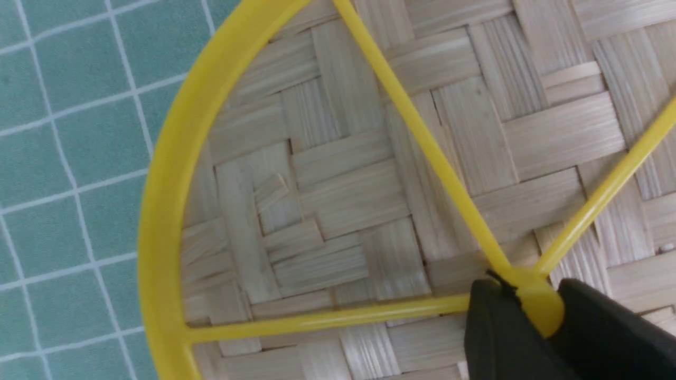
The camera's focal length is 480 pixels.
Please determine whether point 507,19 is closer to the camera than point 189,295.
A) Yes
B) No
A
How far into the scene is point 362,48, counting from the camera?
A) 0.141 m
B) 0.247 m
A
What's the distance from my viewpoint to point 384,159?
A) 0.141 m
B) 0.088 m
A
